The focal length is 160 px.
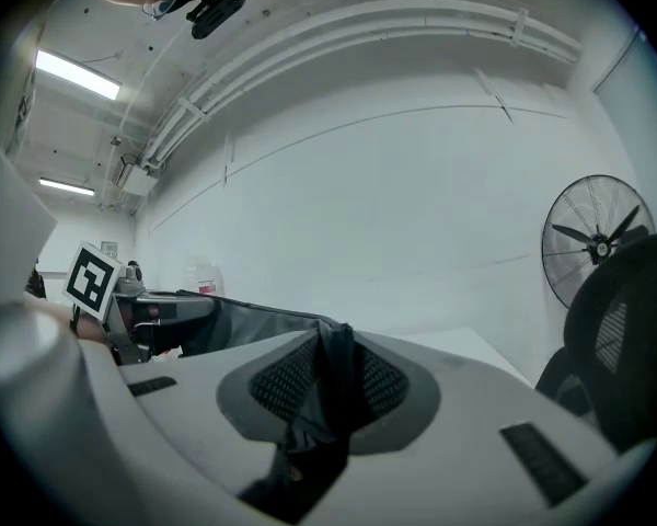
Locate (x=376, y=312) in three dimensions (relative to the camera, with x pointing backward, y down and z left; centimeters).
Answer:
(-95.2, 30.1, -28.4)

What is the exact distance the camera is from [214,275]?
1.33 m

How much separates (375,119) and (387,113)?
112 mm

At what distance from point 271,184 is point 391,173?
92.2 centimetres

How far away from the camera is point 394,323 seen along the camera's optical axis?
2.995ft

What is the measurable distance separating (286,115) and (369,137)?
0.90 meters

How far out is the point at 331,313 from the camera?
1048mm

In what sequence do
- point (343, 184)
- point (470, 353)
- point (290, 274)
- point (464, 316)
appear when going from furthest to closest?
1. point (290, 274)
2. point (343, 184)
3. point (464, 316)
4. point (470, 353)

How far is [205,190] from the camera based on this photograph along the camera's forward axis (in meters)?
1.54

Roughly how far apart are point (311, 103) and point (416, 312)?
6.165 feet

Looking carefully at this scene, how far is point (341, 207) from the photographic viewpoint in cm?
102.6

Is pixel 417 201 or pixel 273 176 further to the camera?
pixel 273 176

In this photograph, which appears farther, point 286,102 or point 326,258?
point 286,102

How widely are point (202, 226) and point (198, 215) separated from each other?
0.581ft

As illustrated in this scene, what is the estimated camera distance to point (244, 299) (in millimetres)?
1305

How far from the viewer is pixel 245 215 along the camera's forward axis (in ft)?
4.27

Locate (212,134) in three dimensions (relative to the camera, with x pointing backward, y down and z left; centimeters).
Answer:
(-159.7, -171.9, 158.7)

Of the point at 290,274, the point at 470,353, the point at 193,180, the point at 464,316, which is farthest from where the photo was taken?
the point at 193,180

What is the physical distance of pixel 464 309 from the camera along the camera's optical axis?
2.546 ft

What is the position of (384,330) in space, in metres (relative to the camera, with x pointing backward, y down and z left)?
(-0.930, 0.407, -0.336)

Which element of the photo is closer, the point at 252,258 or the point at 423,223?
the point at 423,223

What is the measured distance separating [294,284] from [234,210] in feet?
2.95

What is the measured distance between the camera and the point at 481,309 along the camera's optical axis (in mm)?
740
